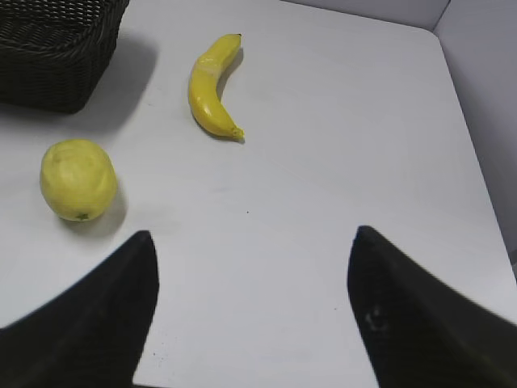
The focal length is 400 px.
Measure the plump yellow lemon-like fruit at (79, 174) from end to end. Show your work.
Actual span ≈ 8.0 cm
Edges: (79, 139), (79, 221)
Apparent span = 221 - 139 = 82 px
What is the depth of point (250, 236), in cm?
39.4
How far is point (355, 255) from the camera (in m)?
0.115
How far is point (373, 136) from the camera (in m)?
0.502
